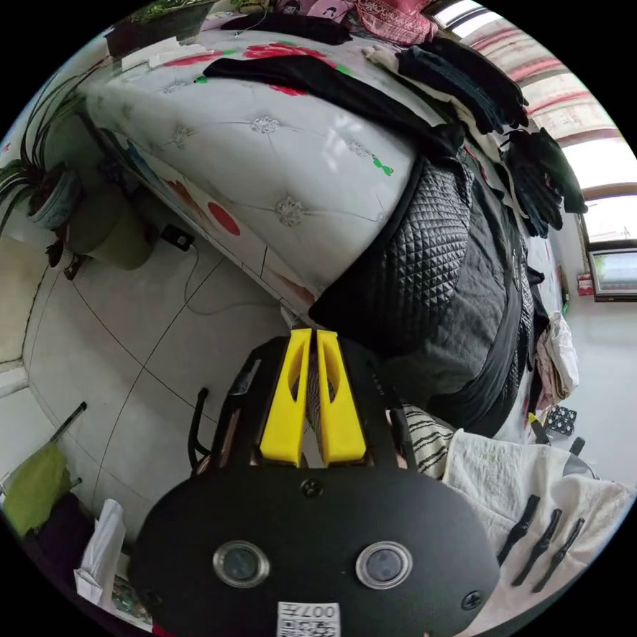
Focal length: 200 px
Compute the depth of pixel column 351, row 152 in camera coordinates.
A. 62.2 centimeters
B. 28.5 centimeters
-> B
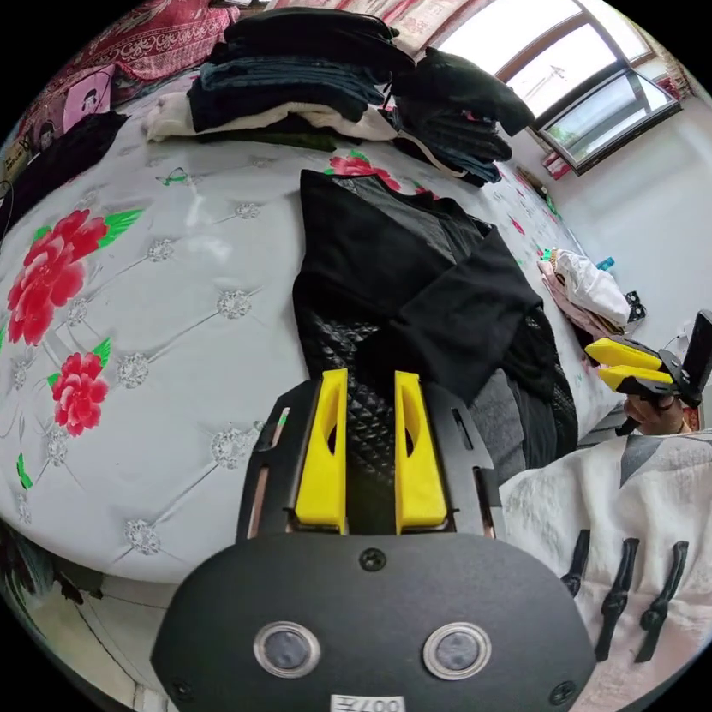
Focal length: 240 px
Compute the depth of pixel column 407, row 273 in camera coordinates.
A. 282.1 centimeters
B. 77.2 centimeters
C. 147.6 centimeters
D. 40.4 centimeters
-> D
